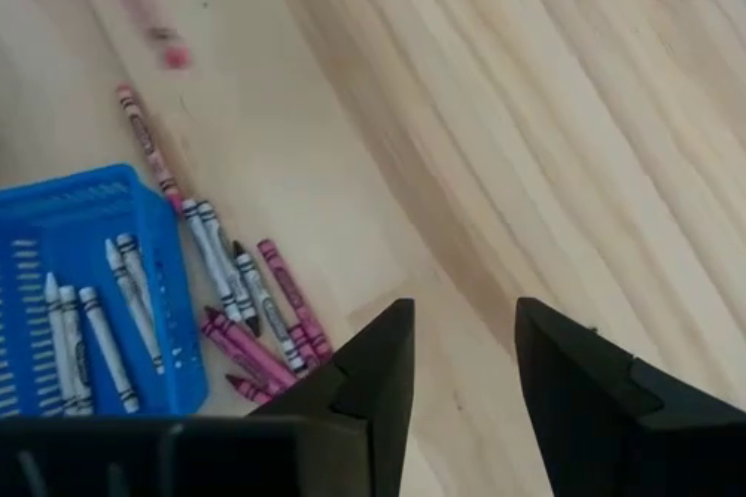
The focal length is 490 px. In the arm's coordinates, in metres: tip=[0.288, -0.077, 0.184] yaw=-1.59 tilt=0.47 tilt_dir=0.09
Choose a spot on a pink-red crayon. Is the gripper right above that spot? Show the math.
Pink-red crayon: at (267, 246)
Where the gripper would land: (457, 296)
Gap right in the picture ≈ -0.119 m
Gap up in the picture ≈ 0.032 m
Picture right, in the arm's axes = (cos(yaw), sin(yaw)) = (cos(-1.59), sin(-1.59)) = (-0.019, -1.000)
Picture up, in the arm's axes = (-sin(yaw), cos(yaw)) = (1.000, -0.019)
Move = gap right × picture right + gap up × picture up = -0.119 × (-0.019, -1.000) + 0.032 × (1.000, -0.019) = (0.034, 0.118) m
Target = tip + move = (0.288, -0.077) + (0.034, 0.118) = (0.322, 0.041) m
Distance to move = √(0.034² + 0.118²) = 0.123 m
Lined up (within 0.02 m)? 0.123 ≥ 0.02, so no
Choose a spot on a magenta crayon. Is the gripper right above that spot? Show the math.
Magenta crayon: at (124, 93)
Where the gripper would land: (457, 296)
Gap right in the picture ≈ -0.218 m
Gap up in the picture ≈ 0.132 m
Picture right, in the arm's axes = (cos(yaw), sin(yaw)) = (cos(-1.59), sin(-1.59)) = (-0.019, -1.000)
Picture up, in the arm's axes = (-sin(yaw), cos(yaw)) = (1.000, -0.019)
Move = gap right × picture right + gap up × picture up = -0.218 × (-0.019, -1.000) + 0.132 × (1.000, -0.019) = (0.136, 0.215) m
Target = tip + move = (0.288, -0.077) + (0.136, 0.215) = (0.424, 0.138) m
Distance to move = √(0.136² + 0.215²) = 0.254 m
Lined up (within 0.02 m)? 0.254 ≥ 0.02, so no
